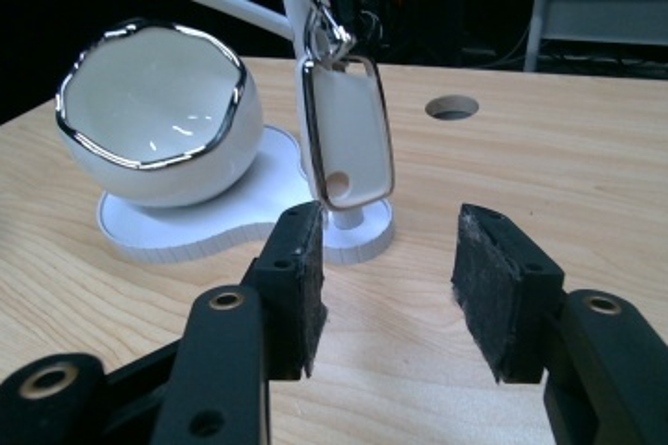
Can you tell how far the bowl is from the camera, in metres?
0.318
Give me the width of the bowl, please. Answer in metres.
0.129
